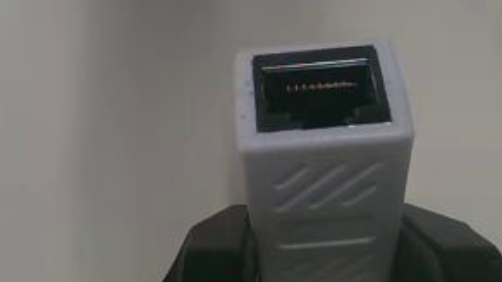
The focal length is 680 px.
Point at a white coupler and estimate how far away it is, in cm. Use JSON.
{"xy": [322, 155], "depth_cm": 8.0}
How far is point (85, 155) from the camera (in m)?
0.121
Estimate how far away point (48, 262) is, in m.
0.108
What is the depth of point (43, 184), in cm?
11.8
